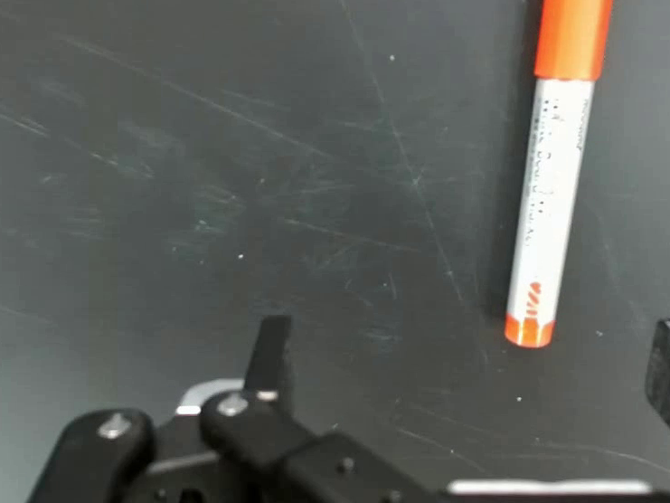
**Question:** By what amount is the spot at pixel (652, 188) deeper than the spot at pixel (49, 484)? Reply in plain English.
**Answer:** 12.7 cm.

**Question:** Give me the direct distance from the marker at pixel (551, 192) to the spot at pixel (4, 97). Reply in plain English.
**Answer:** ~18.9 cm

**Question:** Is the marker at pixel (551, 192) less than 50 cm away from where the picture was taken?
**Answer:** yes

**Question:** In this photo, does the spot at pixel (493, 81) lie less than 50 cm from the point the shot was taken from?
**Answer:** yes

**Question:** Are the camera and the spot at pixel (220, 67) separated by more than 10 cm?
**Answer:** yes

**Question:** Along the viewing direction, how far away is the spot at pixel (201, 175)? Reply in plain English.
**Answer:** Depth: 23.7 cm.

